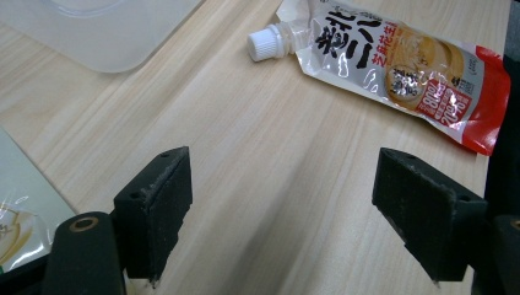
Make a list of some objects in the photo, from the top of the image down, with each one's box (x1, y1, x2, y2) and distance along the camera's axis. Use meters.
red white squeeze pouch: [248, 0, 510, 155], 0.167 m
translucent plastic container: [0, 0, 202, 73], 0.155 m

